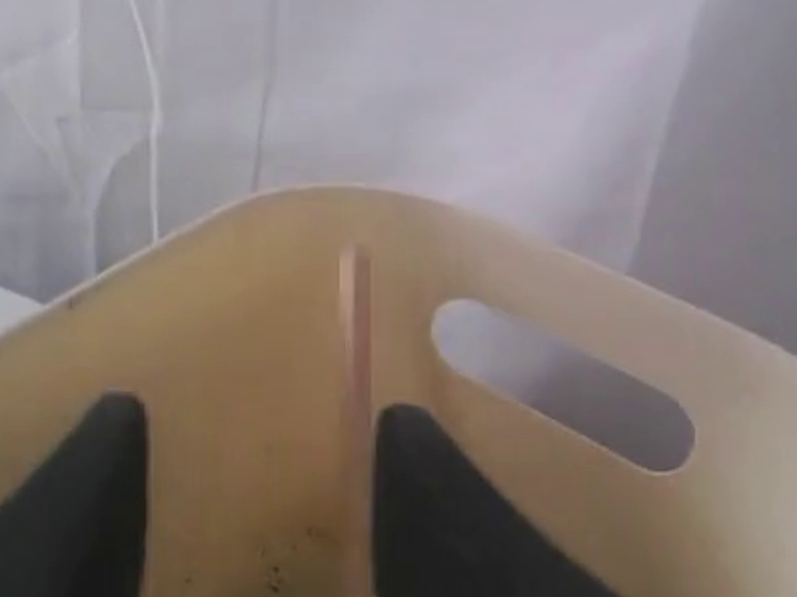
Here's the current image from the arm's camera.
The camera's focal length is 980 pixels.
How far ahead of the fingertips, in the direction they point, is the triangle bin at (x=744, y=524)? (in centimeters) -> 10.2 cm
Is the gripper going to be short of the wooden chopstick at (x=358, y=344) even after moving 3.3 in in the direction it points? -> yep
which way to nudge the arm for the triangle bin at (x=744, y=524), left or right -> right
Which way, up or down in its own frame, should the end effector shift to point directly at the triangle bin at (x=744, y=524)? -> down
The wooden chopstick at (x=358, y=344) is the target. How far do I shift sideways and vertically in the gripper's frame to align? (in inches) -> right by 1.3 in / down by 3.0 in
